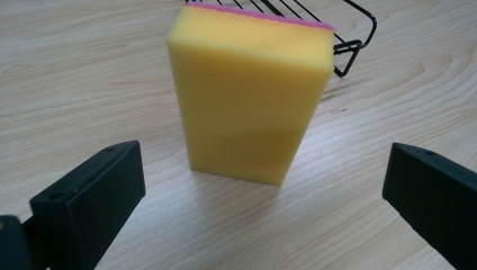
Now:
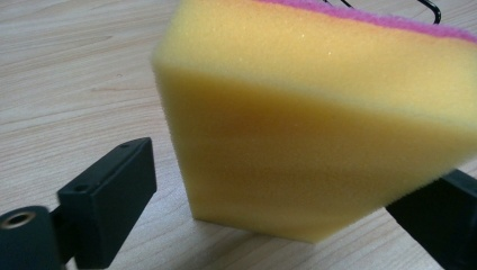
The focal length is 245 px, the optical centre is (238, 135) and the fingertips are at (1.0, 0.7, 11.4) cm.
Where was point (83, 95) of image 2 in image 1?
[107, 87]
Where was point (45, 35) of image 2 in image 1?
[76, 44]
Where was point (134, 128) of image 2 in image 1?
[146, 110]
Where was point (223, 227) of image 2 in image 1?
[212, 176]
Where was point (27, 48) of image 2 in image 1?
[63, 54]
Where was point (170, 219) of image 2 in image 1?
[174, 171]
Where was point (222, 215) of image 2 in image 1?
[210, 162]
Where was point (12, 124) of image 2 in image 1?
[56, 107]
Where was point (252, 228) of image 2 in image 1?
[233, 175]
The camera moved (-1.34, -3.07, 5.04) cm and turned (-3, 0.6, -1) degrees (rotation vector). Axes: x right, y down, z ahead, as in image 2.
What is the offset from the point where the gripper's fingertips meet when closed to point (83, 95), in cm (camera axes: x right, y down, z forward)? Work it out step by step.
Match in image 1: (107, 87)
Lens distortion: small
Without the rotation = (107, 87) rotated by (3, -0.6, 1) degrees = (103, 71)
Disparity in y = 71 - 95 = -24 px
Pixels from centre = 71 - 135 = -64 px
Depth = (focal length * move down - pixels from centre * move ahead) / disparity = (245 * (-3.07) - (-64) * 5.04) / (-24) = (-752.15 - (-322.56)) / (-24) = -429.59 / (-24) = 17.9 cm
Right of the camera = (x - centre x) * depth / focal length = (83 - 238) * 17.9 / 245 = -11.3 cm
Down from the camera = (y - centre y) * depth / focal length = (95 - 135) * 17.9 / 245 = -2.9 cm
From the fingertips = (right, down, depth) - fingertips = (-11.3, -2.9, 17.9) - (1.0, 0.7, 11.4) = (-12.3, -3.6, 6.5) cm
Between the fingers? no
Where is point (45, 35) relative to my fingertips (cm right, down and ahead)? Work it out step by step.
Match in image 1: (76, 44)
Lens distortion: small
Without the rotation = (76, 44) rotated by (3, -0.6, 1) degrees = (70, 25)
Disparity in x = 70 - 45 = 25 px
Pixels from centre = 70 - 238 = -168 px
Depth = (focal length * move right - pixels from centre * move ahead) / disparity = (245 * (-1.34) - (-168) * 5.04) / 25 = (-328.3 - (-846.72)) / 25 = 518.42 / 25 = 20.7 cm
Right of the camera ≈ -16.5 cm
Down from the camera ≈ -8.6 cm
From the fingertips = (right, down, depth) - fingertips = (-16.5, -8.6, 20.7) - (1.0, 0.7, 11.4) = (-17.5, -9.3, 9.3) cm
Between the fingers? no
